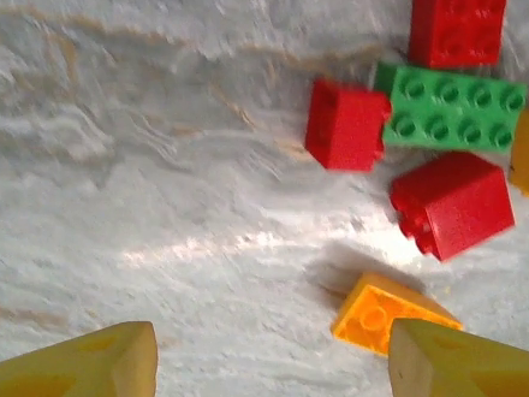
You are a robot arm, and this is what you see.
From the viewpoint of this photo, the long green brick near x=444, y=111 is 7.8 inches away.
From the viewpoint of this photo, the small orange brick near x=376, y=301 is 8.9 inches away.
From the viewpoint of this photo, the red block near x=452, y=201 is 7.9 inches away.
